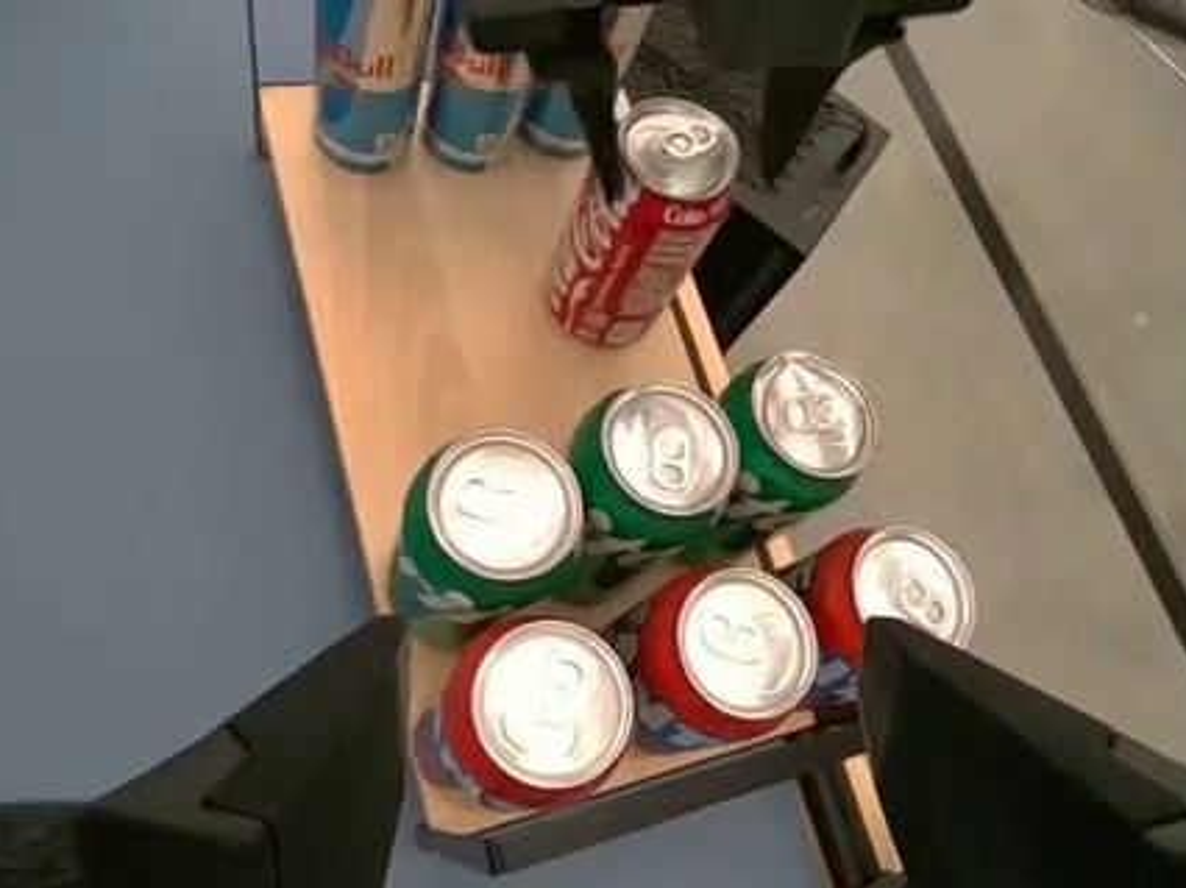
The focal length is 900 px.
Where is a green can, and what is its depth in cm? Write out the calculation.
Location: (652, 446)
Edge pixels: (648, 564), (658, 386)
Span in the image = sqrt((658 - 648)^2 + (564 - 386)^2) = 178 px
True span: about 6.9 cm
Depth = focal length * true span / span in the image = 900 * 6.9 / 178 = 34.9 cm
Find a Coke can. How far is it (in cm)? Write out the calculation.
Location: (714, 644)
Edge pixels: (694, 572), (739, 739)
Span in the image = sqrt((739 - 694)^2 + (739 - 572)^2) = 173 px
True span: about 6.0 cm
Depth = focal length * true span / span in the image = 900 * 6.0 / 173 = 31.2 cm
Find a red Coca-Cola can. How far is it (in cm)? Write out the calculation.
Location: (636, 240)
Edge pixels: (568, 333), (709, 112)
Span in the image = sqrt((709 - 568)^2 + (333 - 112)^2) = 262 px
True span: about 12.8 cm
Depth = focal length * true span / span in the image = 900 * 12.8 / 262 = 44.0 cm
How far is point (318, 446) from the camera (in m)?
0.47
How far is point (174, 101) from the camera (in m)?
0.53
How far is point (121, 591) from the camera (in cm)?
42.5
